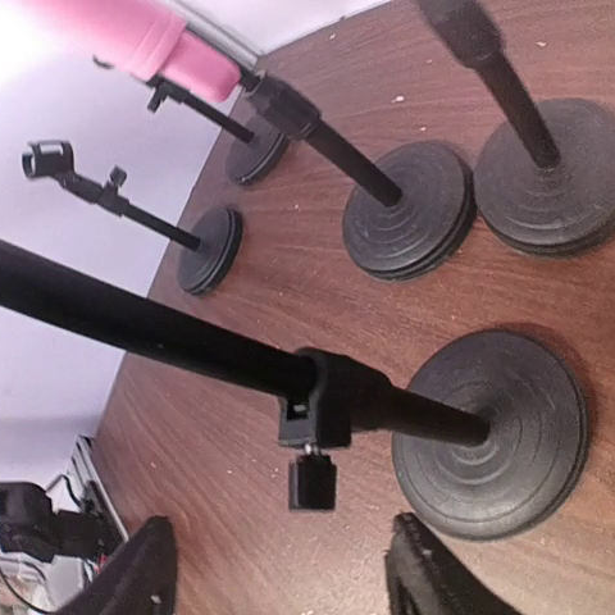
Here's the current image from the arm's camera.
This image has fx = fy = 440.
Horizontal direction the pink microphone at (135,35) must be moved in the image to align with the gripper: right.
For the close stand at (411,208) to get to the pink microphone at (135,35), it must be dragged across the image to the left.
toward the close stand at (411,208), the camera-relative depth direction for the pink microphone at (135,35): farther
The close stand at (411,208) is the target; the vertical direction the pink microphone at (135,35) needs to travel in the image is down.
